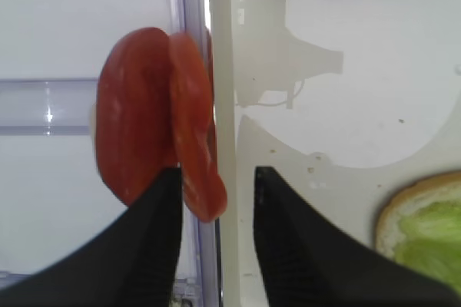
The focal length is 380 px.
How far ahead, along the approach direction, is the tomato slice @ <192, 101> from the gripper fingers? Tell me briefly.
The approach-axis offset between the TCP and the tomato slice @ <192, 101> is 1.5 inches.
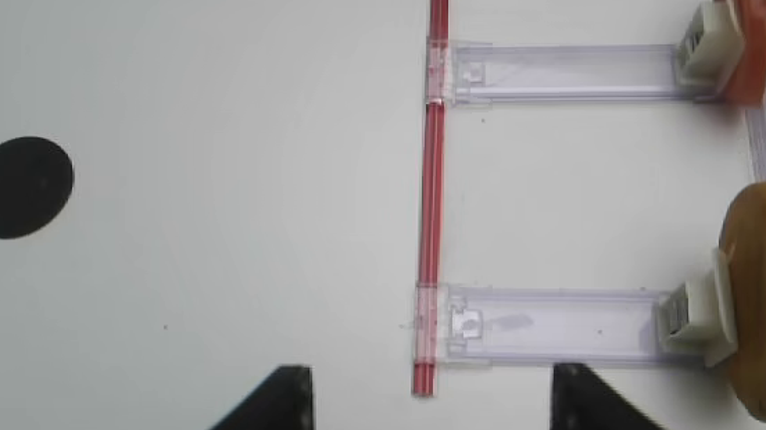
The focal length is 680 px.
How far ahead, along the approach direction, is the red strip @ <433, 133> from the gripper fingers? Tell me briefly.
The approach-axis offset between the TCP and the red strip @ <433, 133> is 10.1 inches.
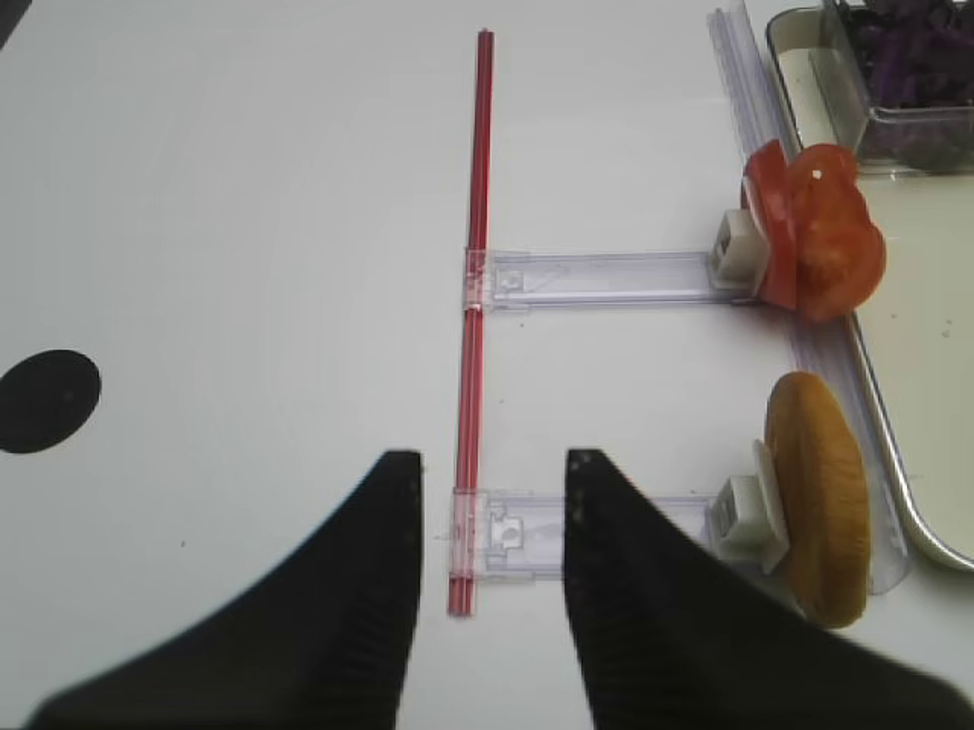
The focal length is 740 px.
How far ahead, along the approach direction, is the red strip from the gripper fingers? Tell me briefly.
The approach-axis offset between the TCP and the red strip is 9.8 inches.
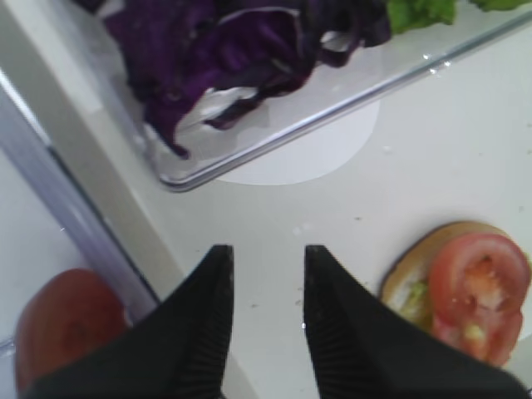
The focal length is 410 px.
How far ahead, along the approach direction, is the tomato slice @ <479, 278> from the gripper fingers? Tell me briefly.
The approach-axis offset between the TCP and the tomato slice @ <479, 278> is 2.8 inches.
